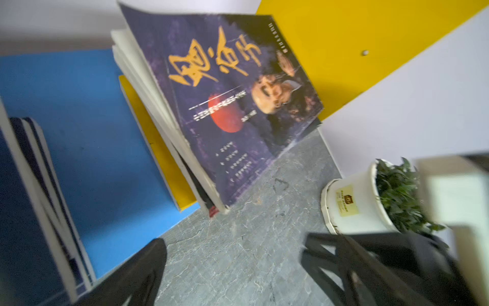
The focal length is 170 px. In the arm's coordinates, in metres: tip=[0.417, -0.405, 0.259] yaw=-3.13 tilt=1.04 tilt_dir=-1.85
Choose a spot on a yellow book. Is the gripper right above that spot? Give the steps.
Yellow book: pixel (180, 189)
Where the gripper would land: (181, 252)
Offset right in the image ≈ -0.031 m
Offset up in the image ≈ 0.049 m
Image right, in the arm's axes = (cos(yaw), sin(yaw)) = (cos(-3.13), sin(-3.13)) = (-1.000, -0.012)
Image up, in the arm's axes = (-sin(yaw), cos(yaw)) = (0.012, -1.000)
Move = offset right * image right + offset up * image up = -0.031 * (-1.000, -0.012) + 0.049 * (0.012, -1.000) = (0.032, -0.049) m
Target = tip + move = (0.417, -0.405) + (0.032, -0.049) = (0.449, -0.454) m
Distance to move = sqrt(0.032^2 + (-0.049)^2) = 0.059 m
Lined up (within 0.02 m)? 0.059 >= 0.02, so no
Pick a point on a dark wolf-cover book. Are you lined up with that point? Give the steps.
Dark wolf-cover book: pixel (235, 84)
Where the gripper would land: (181, 252)
Offset right in the image ≈ -0.004 m
Offset up in the image ≈ 0.134 m
Image right, in the arm's axes = (cos(yaw), sin(yaw)) = (cos(-3.13), sin(-3.13)) = (-1.000, -0.012)
Image up, in the arm's axes = (-sin(yaw), cos(yaw)) = (0.012, -1.000)
Move = offset right * image right + offset up * image up = -0.004 * (-1.000, -0.012) + 0.134 * (0.012, -1.000) = (0.006, -0.134) m
Target = tip + move = (0.417, -0.405) + (0.006, -0.134) = (0.423, -0.539) m
Distance to move = sqrt(0.006^2 + (-0.134)^2) = 0.134 m
Lined up (within 0.02 m)? 0.134 >= 0.02, so no
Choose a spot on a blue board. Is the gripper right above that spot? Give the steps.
Blue board: pixel (60, 88)
Where the gripper would land: (181, 252)
Offset right in the image ≈ -0.156 m
Offset up in the image ≈ 0.128 m
Image right, in the arm's axes = (cos(yaw), sin(yaw)) = (cos(-3.13), sin(-3.13)) = (-1.000, -0.012)
Image up, in the arm's axes = (-sin(yaw), cos(yaw)) = (0.012, -1.000)
Move = offset right * image right + offset up * image up = -0.156 * (-1.000, -0.012) + 0.128 * (0.012, -1.000) = (0.158, -0.126) m
Target = tip + move = (0.417, -0.405) + (0.158, -0.126) = (0.575, -0.531) m
Distance to move = sqrt(0.158^2 + (-0.126)^2) = 0.202 m
Lined up (within 0.02 m)? 0.202 >= 0.02, so no
